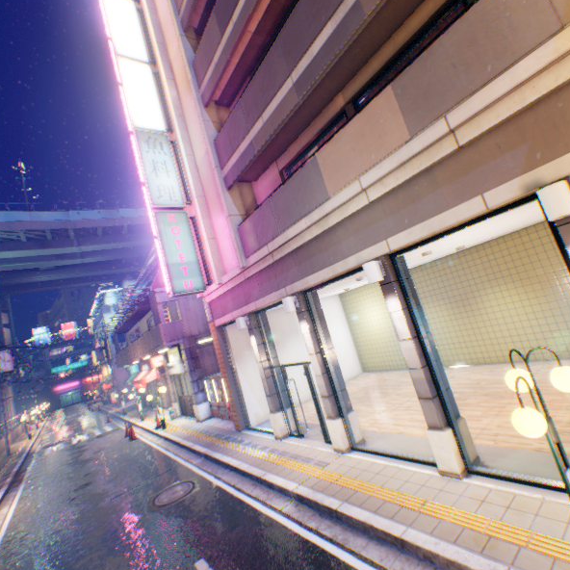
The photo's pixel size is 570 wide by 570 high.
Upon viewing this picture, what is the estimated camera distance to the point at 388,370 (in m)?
15.4

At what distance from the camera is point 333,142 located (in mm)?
6391

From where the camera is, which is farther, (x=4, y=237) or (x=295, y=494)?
(x=4, y=237)

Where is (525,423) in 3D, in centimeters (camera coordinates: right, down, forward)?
(236, 135, 307)

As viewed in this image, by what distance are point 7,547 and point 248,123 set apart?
13.5 meters

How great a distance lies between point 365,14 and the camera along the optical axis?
543 cm

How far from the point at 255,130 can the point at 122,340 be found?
94.0 ft

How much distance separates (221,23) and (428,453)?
41.2 feet

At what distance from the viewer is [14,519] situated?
34.1 feet

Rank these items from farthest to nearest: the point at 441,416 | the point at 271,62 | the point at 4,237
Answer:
the point at 4,237
the point at 271,62
the point at 441,416

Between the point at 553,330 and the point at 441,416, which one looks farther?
the point at 553,330

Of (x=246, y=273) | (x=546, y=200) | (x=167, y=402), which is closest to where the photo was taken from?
(x=546, y=200)

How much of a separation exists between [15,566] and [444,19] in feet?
50.0

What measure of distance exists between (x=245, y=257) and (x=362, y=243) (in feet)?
14.6

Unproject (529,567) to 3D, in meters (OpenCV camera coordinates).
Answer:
(2.82, 3.26, 3.64)

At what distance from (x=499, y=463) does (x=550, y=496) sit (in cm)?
109

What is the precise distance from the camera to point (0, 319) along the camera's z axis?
48.2 m

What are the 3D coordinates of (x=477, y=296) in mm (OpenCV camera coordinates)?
(7278, 409, 11759)

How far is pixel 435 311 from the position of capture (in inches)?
516

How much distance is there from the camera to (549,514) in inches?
168

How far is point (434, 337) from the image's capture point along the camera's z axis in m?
13.3

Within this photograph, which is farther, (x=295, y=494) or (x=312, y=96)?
(x=312, y=96)

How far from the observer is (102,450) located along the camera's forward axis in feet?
55.6
